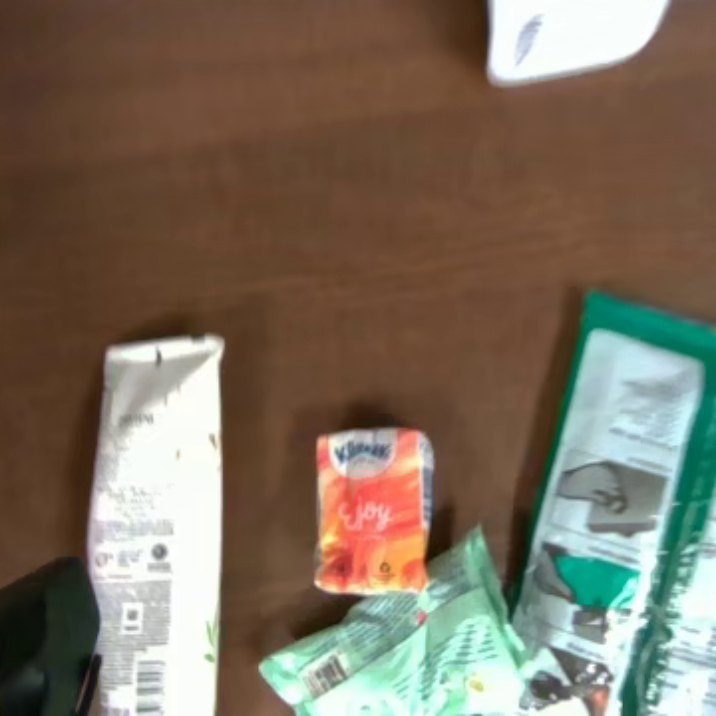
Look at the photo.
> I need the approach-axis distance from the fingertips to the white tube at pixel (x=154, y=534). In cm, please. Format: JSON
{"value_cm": 16.6}
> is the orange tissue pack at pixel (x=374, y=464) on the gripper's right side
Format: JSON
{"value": false}
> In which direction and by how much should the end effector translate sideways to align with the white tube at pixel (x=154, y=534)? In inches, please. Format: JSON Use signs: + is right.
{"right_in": -4.9}
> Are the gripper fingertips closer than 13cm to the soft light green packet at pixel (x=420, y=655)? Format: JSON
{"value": false}
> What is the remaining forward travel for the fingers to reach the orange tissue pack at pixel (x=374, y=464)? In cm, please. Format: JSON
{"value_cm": 18.6}
